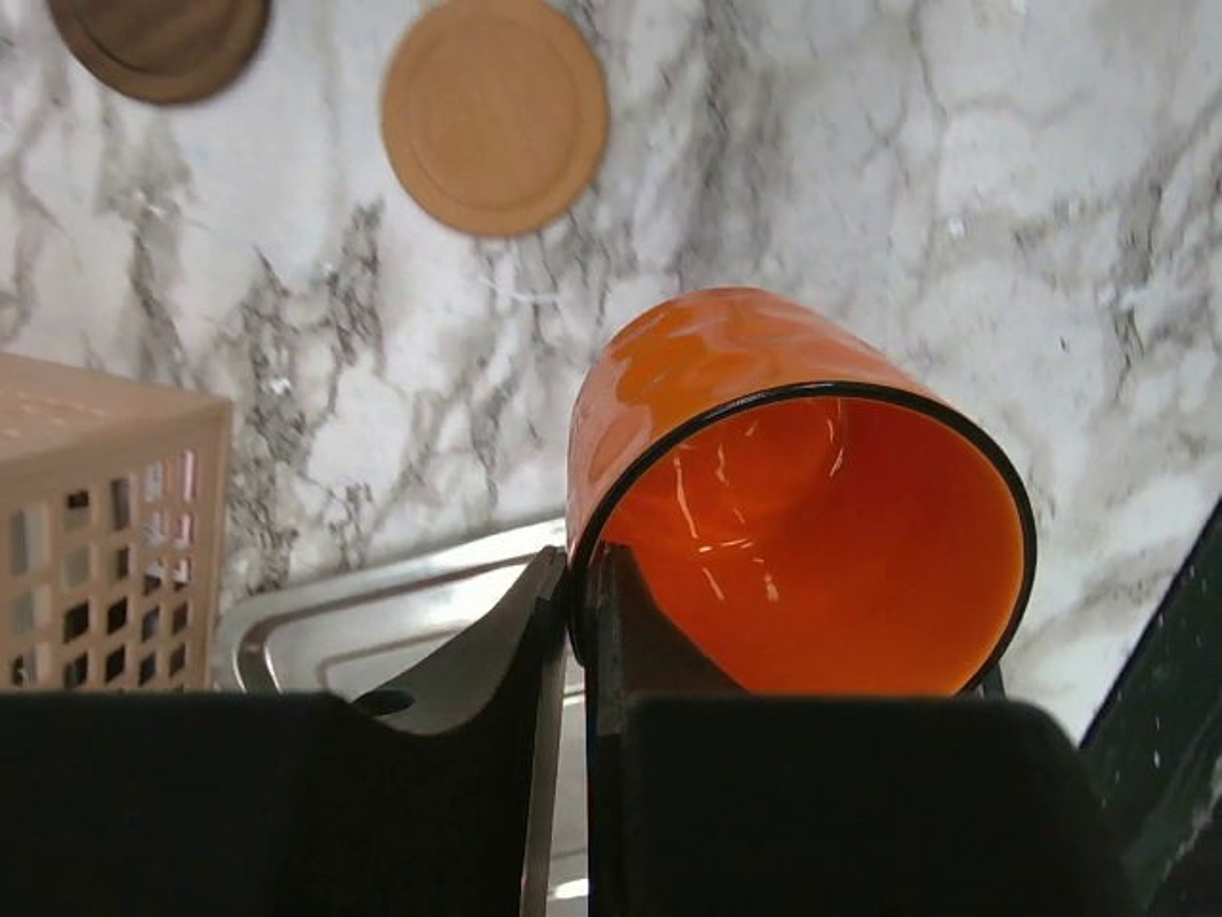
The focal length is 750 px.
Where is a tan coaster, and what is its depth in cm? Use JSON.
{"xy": [493, 94], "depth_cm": 29.0}
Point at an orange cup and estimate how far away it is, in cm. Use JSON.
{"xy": [821, 520], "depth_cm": 19.4}
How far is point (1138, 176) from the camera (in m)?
0.289
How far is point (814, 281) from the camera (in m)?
0.305
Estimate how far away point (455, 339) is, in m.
0.318
